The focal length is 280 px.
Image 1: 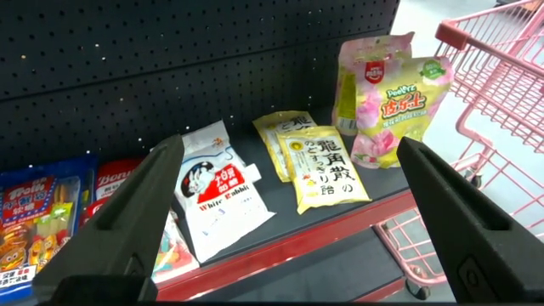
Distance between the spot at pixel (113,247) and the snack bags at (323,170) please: 459 mm.
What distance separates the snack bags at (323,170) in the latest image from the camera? 511 mm.
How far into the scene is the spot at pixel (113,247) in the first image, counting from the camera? 72 mm.
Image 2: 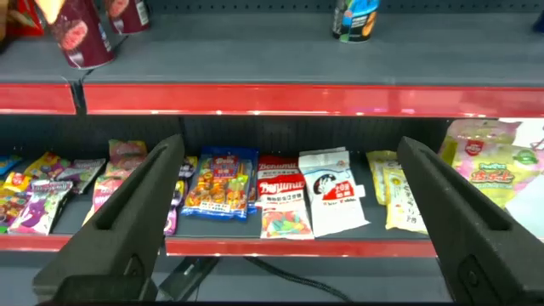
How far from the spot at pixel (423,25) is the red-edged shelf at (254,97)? 385 mm.
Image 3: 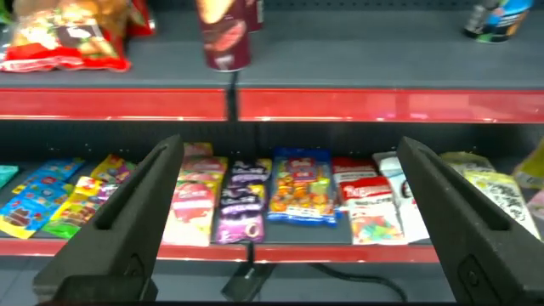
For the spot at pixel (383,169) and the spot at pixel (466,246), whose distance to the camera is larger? The spot at pixel (383,169).
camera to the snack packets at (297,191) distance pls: 698 mm.
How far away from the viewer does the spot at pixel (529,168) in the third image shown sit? 719 mm.
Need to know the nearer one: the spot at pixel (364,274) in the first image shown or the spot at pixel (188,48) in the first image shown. The spot at pixel (188,48) in the first image shown.
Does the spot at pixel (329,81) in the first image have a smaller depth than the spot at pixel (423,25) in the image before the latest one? No.
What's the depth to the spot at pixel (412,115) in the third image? 349 mm.
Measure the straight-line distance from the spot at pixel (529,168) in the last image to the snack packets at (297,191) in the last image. 602 mm.
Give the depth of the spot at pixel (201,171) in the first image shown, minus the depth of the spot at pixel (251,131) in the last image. -310 mm.
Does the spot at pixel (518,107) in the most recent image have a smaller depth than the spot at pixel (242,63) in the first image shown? Yes.
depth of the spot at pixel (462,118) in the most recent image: 348 mm.
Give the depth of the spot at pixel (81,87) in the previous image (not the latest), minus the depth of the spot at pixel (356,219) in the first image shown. -112 mm.
